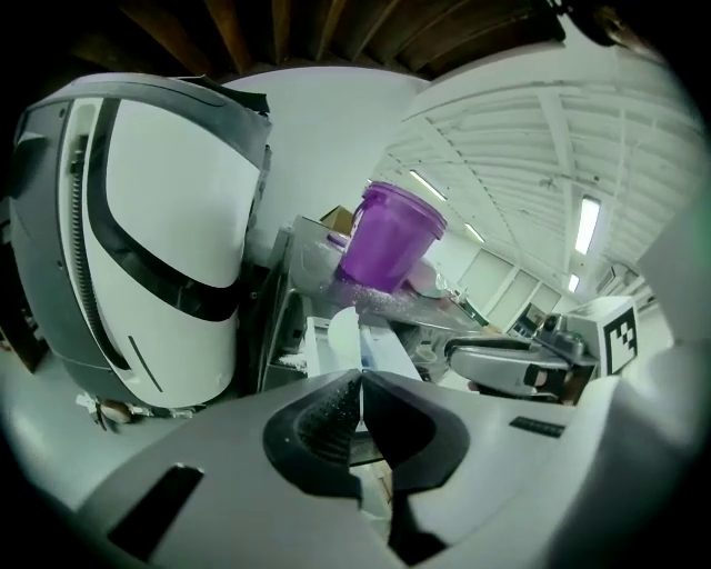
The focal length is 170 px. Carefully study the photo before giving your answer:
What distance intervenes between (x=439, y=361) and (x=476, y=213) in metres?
4.604

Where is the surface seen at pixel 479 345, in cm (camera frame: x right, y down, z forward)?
(13.4, 6.5, 15.7)

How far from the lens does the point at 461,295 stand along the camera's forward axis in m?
5.003

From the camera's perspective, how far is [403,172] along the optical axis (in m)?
3.746

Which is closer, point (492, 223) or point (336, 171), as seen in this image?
point (336, 171)

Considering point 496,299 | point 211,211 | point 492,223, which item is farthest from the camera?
point 496,299

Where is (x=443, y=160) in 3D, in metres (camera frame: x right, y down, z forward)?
(1.514, -2.237, 2.376)

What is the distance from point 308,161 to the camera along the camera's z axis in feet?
3.808

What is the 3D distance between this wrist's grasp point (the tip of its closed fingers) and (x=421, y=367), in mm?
313

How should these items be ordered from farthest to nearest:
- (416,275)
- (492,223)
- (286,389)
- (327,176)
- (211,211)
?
(492,223)
(327,176)
(416,275)
(211,211)
(286,389)

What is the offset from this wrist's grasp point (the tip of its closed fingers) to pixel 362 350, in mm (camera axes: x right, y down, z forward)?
(-1, 42, 130)

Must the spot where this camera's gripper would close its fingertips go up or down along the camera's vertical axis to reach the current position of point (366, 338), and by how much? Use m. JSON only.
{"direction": "down", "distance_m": 0.029}

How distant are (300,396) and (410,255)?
0.259m

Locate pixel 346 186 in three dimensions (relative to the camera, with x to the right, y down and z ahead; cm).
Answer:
(-11.3, -93.3, 142.0)

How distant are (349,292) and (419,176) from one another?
3.825 meters

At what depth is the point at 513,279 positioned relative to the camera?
4.120 metres

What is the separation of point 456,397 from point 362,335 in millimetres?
212

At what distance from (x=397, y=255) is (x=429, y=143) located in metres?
3.164

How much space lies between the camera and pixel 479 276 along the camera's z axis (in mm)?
4895

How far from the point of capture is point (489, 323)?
13.589ft

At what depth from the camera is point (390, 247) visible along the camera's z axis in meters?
0.263

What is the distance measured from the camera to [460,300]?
4.998m

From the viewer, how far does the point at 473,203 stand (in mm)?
3119

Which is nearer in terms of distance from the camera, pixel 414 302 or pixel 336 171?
pixel 414 302

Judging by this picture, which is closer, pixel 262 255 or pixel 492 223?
pixel 262 255

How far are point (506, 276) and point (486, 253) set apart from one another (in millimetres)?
981

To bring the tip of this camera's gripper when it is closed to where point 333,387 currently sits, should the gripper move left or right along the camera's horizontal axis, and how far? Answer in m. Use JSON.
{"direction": "left", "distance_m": 0.021}
